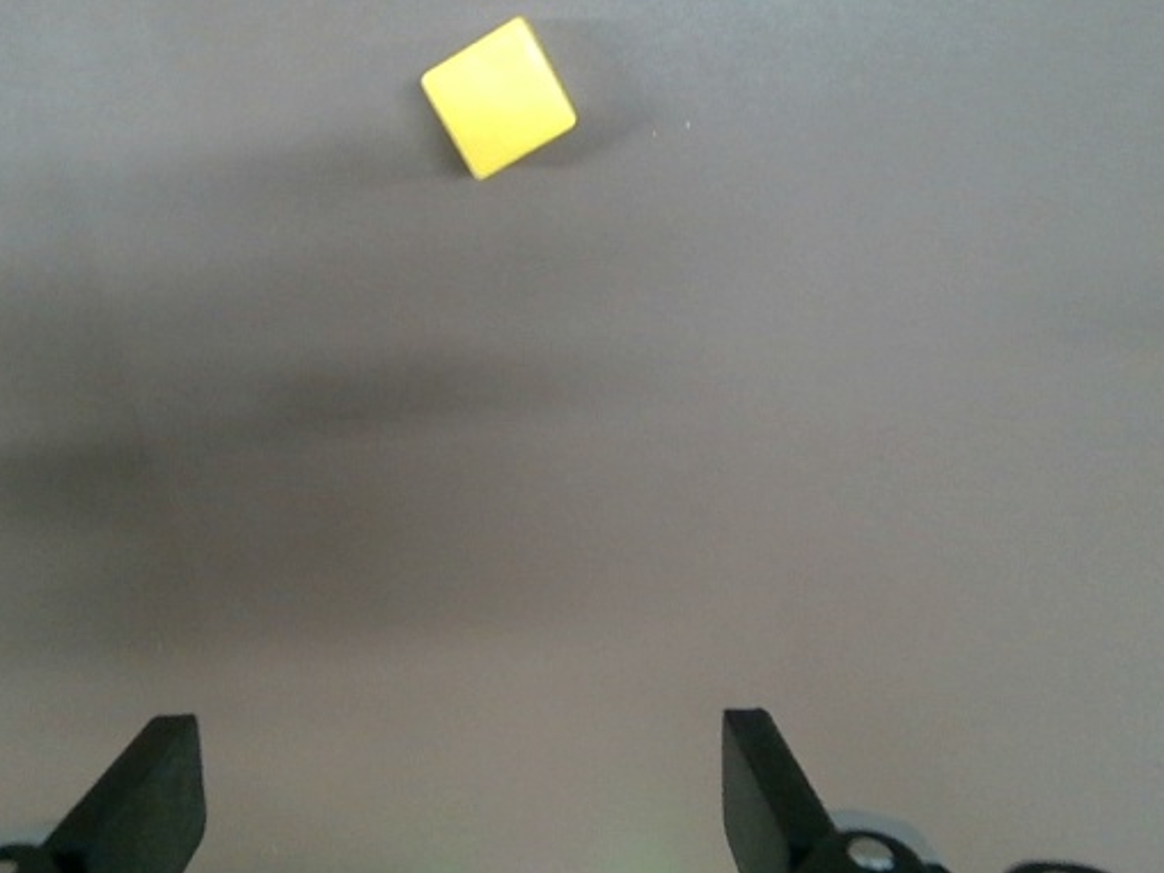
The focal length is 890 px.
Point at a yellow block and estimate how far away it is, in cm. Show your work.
Position in the image: (498, 97)
Edges: (470, 47), (531, 151)
Apparent size = √((531 − 470)² + (151 − 47)²) = 121 px
True size ≈ 5.0 cm
Depth = focal length × true size ÷ apparent size = 890 × 5.0 ÷ 121 = 36.8 cm
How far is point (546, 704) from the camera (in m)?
0.55
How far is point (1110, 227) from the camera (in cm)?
41.7
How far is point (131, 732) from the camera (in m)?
0.57
